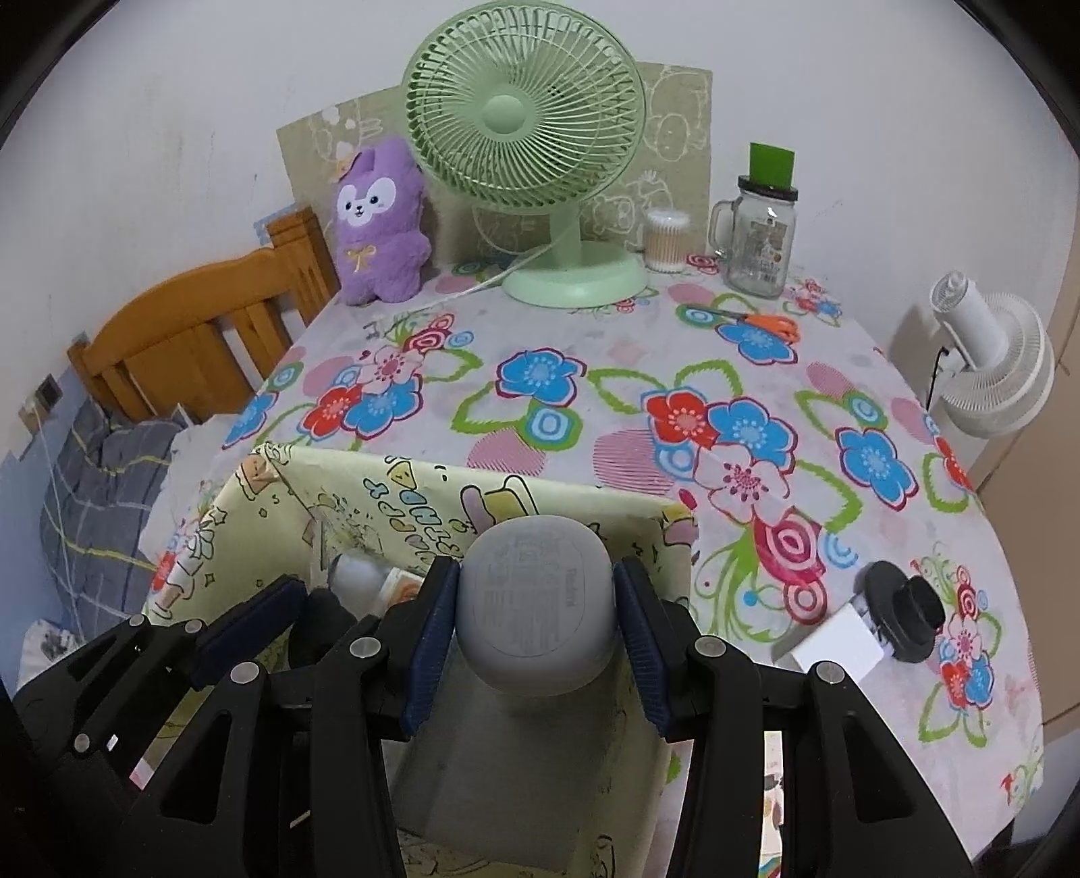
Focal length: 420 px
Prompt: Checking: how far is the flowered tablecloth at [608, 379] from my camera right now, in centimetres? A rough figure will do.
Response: 33 centimetres

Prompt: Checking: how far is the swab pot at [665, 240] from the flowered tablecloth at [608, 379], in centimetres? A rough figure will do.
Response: 25 centimetres

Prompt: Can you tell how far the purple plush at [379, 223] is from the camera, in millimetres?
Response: 414 millimetres

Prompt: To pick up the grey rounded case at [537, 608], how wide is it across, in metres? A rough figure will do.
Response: 0.04 metres

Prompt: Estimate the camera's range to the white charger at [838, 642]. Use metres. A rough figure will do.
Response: 0.15 metres

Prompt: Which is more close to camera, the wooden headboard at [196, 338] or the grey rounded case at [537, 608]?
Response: The grey rounded case

